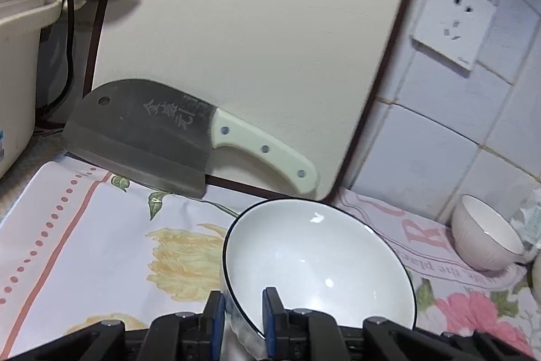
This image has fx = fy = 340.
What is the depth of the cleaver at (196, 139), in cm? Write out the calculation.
True size ≈ 8.7 cm
Opposite edges: (176, 192), (211, 104)
Size in the image = √((211 - 176)² + (192 - 104)²) = 95 px
Distance = focal length × true size / size in the image = 340 × 8.7 / 95 = 31.1 cm
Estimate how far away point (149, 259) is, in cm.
24.7
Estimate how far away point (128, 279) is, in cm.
22.8
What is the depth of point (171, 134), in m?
0.30
